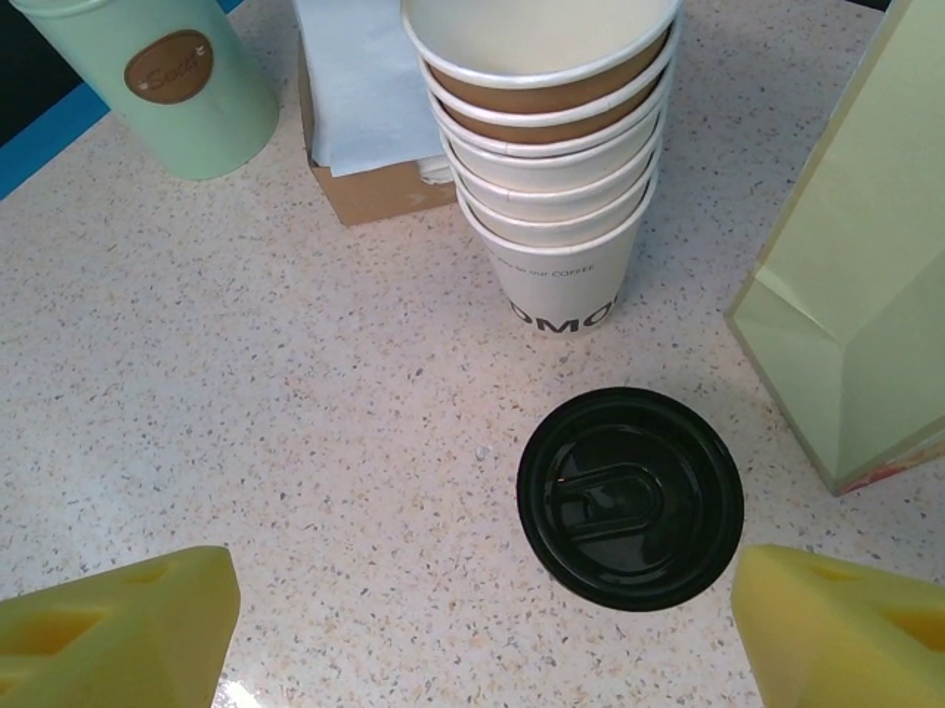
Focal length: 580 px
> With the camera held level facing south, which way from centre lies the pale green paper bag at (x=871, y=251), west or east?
west
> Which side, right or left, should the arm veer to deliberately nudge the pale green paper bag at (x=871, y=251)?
right
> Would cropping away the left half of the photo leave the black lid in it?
yes
